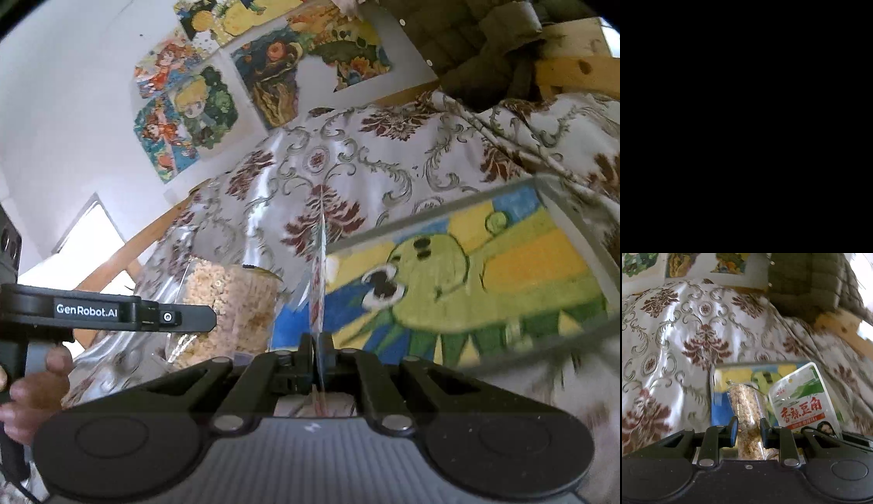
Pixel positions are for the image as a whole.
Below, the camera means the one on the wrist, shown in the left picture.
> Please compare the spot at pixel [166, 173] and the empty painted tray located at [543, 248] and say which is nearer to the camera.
the empty painted tray located at [543, 248]
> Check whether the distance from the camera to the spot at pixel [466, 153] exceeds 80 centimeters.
no
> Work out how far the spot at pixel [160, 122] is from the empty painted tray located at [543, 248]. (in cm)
about 133.0 centimeters
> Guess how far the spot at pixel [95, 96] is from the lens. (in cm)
about 90.9 centimeters
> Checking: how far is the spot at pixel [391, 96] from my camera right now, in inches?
about 31.9 inches
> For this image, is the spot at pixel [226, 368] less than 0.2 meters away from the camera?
yes
